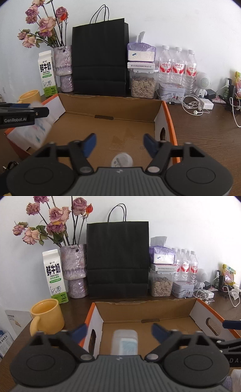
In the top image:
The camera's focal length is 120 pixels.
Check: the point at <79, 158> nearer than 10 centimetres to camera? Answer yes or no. yes
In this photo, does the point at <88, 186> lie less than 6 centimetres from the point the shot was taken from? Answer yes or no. yes
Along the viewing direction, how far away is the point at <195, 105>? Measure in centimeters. about 38.9 centimetres
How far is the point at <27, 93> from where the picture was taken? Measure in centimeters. about 37.3 centimetres
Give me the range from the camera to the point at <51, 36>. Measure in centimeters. about 41.2 centimetres
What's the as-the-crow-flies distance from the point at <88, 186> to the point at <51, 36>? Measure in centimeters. about 58.4 centimetres
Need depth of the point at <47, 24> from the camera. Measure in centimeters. about 34.3 centimetres
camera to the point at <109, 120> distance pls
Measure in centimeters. about 32.7 centimetres
